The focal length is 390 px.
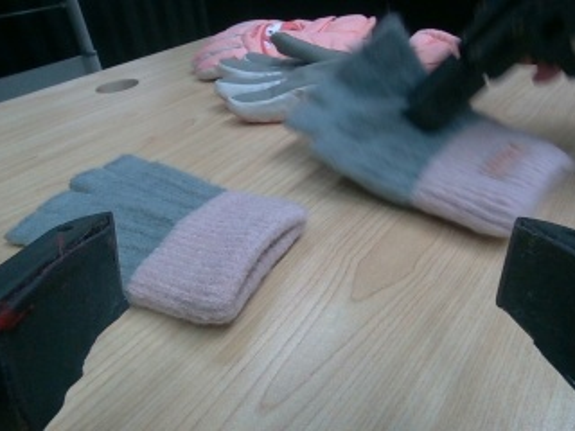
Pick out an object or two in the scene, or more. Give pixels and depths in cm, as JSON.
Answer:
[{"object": "tabletop", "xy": [394, 342], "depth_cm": 15.1}]

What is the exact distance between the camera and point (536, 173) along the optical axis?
0.198m

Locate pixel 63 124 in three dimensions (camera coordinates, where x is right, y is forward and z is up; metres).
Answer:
(-0.213, 0.362, 0.087)

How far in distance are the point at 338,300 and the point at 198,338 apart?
61 millimetres

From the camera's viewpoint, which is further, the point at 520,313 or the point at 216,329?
the point at 216,329

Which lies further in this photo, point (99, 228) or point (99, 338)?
point (99, 338)

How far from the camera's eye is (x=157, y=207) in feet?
0.721

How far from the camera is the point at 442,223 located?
0.678 feet

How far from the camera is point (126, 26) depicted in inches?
58.76

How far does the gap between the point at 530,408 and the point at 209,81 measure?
0.407 metres

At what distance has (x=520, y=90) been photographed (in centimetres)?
34.9

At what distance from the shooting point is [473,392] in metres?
0.133

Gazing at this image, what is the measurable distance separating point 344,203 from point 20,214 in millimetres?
202

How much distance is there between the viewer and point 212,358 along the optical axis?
14.9cm

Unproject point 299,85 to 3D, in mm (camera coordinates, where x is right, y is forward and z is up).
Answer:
(9, 308, 103)

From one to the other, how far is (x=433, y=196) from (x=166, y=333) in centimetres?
14.5

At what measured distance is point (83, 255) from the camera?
73 mm

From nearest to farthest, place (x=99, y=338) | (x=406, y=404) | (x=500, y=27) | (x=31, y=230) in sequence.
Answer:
1. (x=406, y=404)
2. (x=99, y=338)
3. (x=500, y=27)
4. (x=31, y=230)
